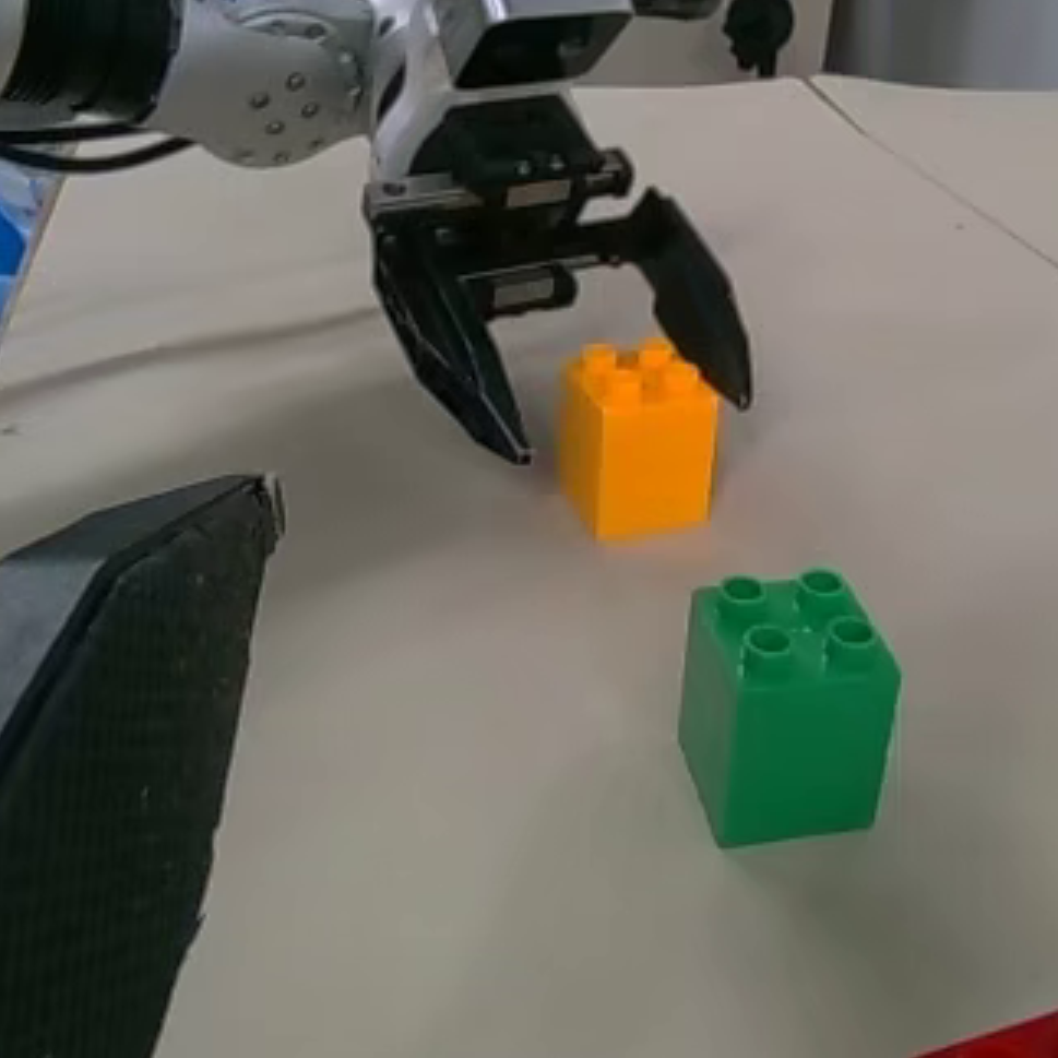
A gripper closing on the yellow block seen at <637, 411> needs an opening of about 4 centimeters.
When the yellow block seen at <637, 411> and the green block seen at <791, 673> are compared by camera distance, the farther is the yellow block.
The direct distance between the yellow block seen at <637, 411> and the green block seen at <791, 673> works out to 10 centimeters.
